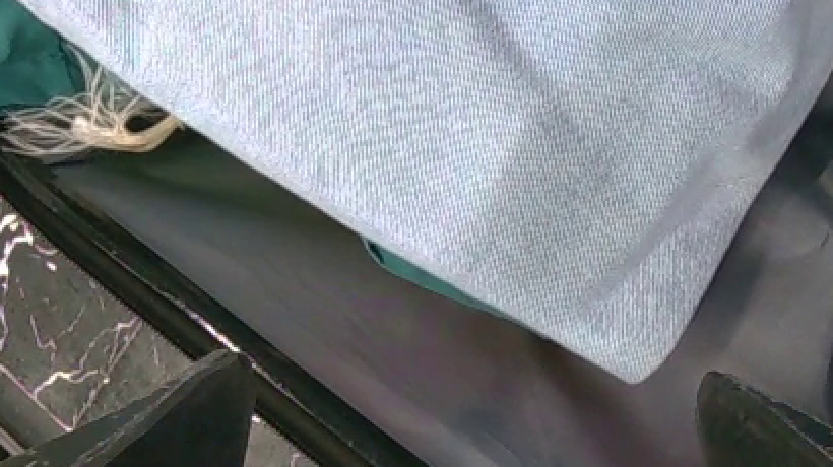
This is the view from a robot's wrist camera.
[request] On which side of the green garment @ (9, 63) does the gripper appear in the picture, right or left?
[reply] right
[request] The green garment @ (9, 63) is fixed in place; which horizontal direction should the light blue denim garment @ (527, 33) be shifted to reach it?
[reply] left
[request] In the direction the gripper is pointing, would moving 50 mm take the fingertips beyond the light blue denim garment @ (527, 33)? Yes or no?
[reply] no
